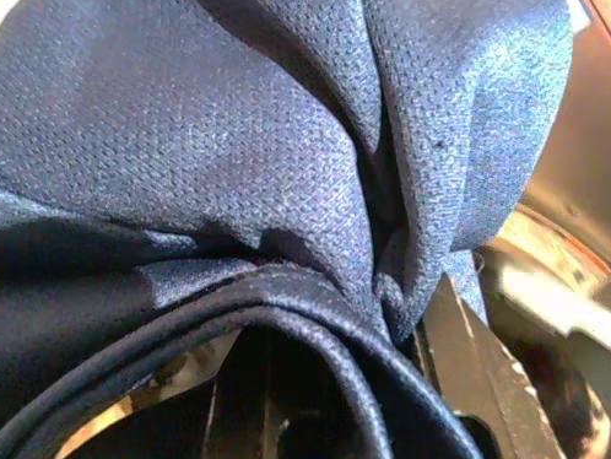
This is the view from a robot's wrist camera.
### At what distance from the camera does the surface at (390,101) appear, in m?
~0.080 meters.

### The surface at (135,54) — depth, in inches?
~3.3 inches.

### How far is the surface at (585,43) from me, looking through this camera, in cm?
~24.3 centimeters.

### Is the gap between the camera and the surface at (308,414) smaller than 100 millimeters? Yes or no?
Yes.

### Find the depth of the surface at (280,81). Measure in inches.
~3.3 inches.

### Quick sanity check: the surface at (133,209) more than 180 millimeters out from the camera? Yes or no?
No.

